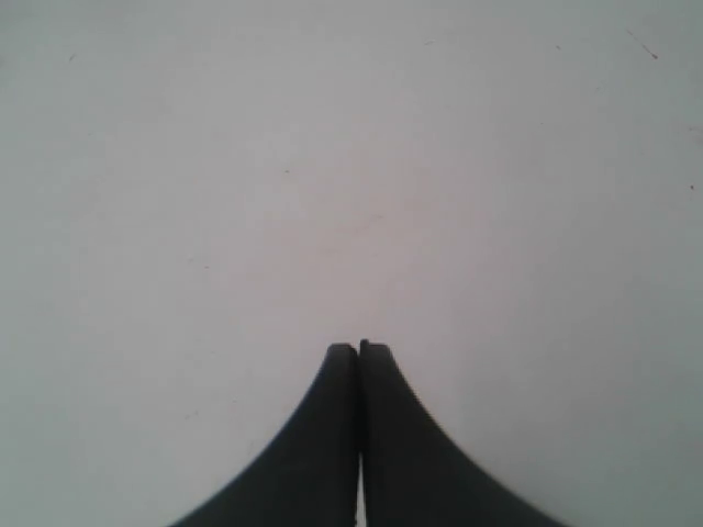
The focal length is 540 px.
**I'd like to know the distance between the surface at (x=583, y=339) and the surface at (x=320, y=144). Roughly is fine. Answer in a sentence.**
The segment joining the surface at (x=583, y=339) and the surface at (x=320, y=144) has a length of 0.20 m.

**I'd like to know the distance between the surface at (x=30, y=52) and the surface at (x=363, y=368). Roughly is fine. Answer in a sentence.**
The segment joining the surface at (x=30, y=52) and the surface at (x=363, y=368) has a length of 0.48 m.

**I'd like to know the distance between the surface at (x=147, y=223) and the surface at (x=403, y=393). Roughly is fine. Answer in a sentence.**
The segment joining the surface at (x=147, y=223) and the surface at (x=403, y=393) has a length of 0.28 m.

**Given the surface at (x=403, y=393) and the surface at (x=82, y=426), return the one closer to the camera. Answer in a sentence.**
The surface at (x=403, y=393) and the surface at (x=82, y=426) differ in depth, and the closer of them is the surface at (x=403, y=393).

**Could you check which is nearer to the camera, the surface at (x=583, y=339) or the surface at (x=320, y=144)? Answer in a sentence.**
The nearer to the camera, of the surface at (x=583, y=339) and the surface at (x=320, y=144), is the surface at (x=583, y=339).

**Quick one: the surface at (x=147, y=223) or the surface at (x=363, y=368), which is farther out from the camera? Answer in a sentence.**
For the surface at (x=363, y=368) versus the surface at (x=147, y=223), the deeper object is the surface at (x=147, y=223).

**Find the distance between the surface at (x=30, y=52) and the camera. Roughly is fine. Answer in a sentence.**
The picture puts the surface at (x=30, y=52) at a depth of 0.46 m.

